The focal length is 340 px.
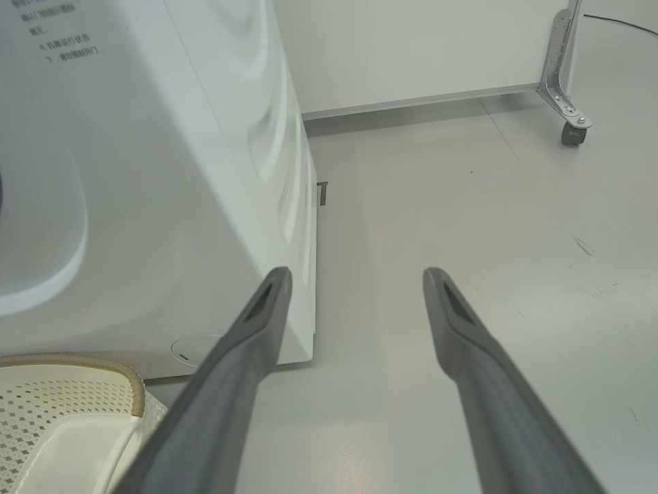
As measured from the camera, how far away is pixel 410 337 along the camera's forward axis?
1.613 feet

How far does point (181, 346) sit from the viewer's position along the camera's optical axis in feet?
1.349

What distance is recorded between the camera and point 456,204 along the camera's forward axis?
674mm

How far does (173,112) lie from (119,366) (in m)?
0.300

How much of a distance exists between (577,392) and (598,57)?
1101 mm

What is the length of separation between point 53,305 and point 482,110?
0.977 m

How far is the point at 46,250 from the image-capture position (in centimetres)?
30.8

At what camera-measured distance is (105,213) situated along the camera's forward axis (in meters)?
0.255

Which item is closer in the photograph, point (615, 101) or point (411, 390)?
point (411, 390)

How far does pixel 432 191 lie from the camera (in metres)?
0.714

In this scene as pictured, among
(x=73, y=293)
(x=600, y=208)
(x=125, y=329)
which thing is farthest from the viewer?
(x=600, y=208)

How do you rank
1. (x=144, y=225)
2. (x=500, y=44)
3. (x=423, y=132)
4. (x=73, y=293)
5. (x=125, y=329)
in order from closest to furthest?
1. (x=144, y=225)
2. (x=73, y=293)
3. (x=125, y=329)
4. (x=500, y=44)
5. (x=423, y=132)

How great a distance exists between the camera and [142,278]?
313mm

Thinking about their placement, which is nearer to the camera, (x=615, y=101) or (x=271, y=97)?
(x=271, y=97)

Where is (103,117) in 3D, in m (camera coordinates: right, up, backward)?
(-0.133, 0.076, -0.206)

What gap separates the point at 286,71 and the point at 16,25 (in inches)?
19.91

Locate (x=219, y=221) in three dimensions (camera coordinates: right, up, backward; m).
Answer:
(-0.086, 0.020, -0.267)

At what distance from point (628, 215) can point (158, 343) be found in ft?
2.551

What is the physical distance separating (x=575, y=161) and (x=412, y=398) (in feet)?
2.032

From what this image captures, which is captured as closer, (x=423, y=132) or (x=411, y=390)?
(x=411, y=390)

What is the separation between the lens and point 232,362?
73mm

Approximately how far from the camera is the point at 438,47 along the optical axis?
758 millimetres

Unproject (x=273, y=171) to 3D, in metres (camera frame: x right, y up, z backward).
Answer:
(-0.068, 0.091, -0.416)
